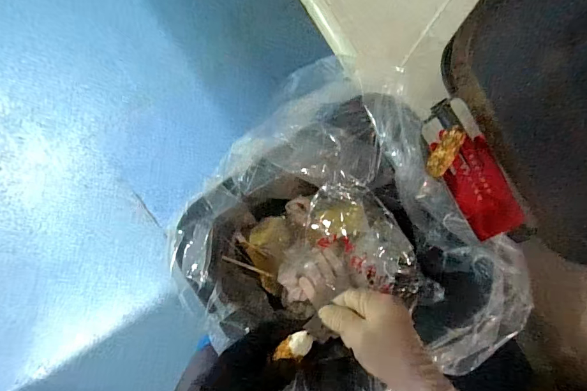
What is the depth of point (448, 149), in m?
0.539
